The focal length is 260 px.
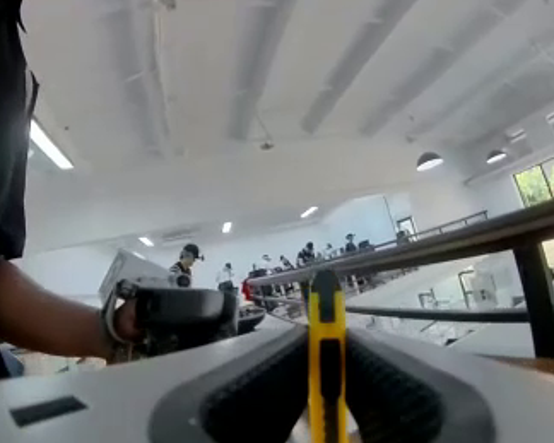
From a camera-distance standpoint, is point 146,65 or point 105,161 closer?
point 146,65

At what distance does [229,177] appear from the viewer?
183.66 inches

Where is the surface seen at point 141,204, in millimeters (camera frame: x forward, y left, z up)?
(4223, 2268, 261)

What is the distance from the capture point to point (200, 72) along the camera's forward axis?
3.041 metres

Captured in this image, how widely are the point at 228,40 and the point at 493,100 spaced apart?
5.712 meters

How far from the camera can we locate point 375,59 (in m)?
3.355

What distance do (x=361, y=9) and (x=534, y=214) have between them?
346.3 centimetres

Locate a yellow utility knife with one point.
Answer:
[330, 394]

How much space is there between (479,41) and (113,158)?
632.5cm

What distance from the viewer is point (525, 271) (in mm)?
381

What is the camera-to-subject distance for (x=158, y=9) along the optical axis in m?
1.872

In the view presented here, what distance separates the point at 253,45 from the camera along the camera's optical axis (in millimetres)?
2835

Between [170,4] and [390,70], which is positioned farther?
[390,70]

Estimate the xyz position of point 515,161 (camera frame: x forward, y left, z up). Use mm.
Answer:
(4692, -5965, 1484)

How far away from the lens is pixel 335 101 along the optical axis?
13.473ft

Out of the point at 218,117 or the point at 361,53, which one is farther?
the point at 218,117

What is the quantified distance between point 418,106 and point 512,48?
7.248 ft

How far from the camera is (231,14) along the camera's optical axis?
2328mm
